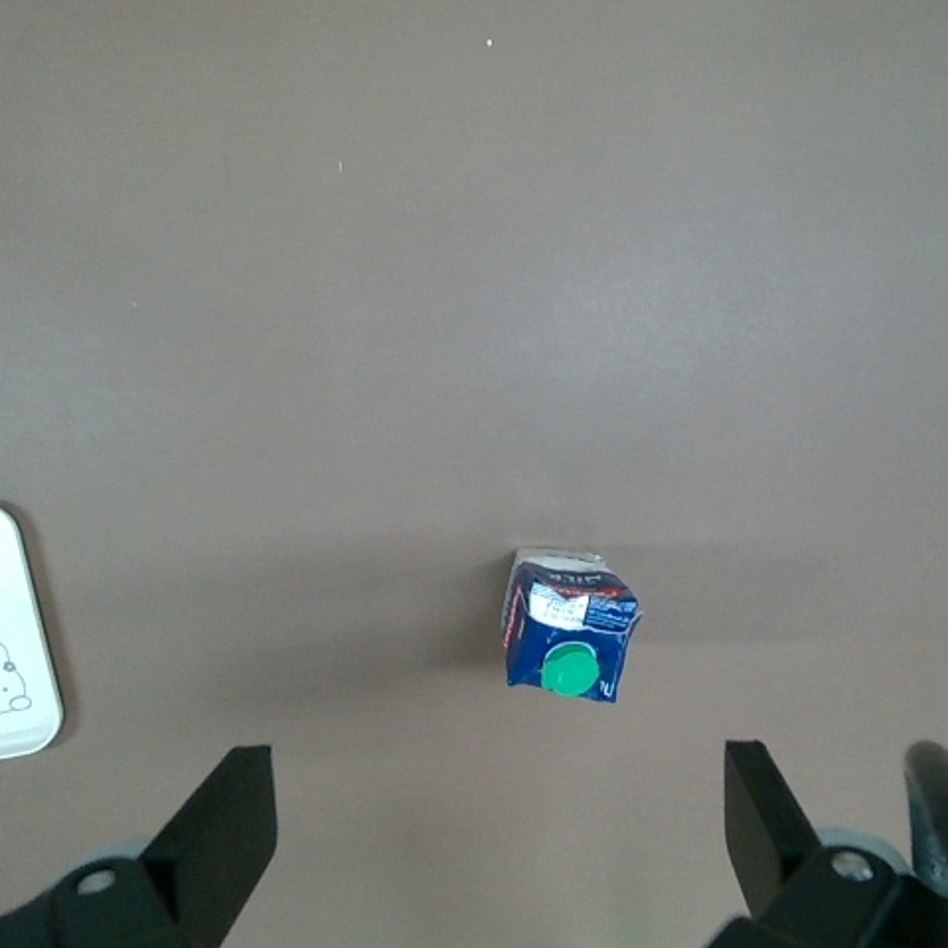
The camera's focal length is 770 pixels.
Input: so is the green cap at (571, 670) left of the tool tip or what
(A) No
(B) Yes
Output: A
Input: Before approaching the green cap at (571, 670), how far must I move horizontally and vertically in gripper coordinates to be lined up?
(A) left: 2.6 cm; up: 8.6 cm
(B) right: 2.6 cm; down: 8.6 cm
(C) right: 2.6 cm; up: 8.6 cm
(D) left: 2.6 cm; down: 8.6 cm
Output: B
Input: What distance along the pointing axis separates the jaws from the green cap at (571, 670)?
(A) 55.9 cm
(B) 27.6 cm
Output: B
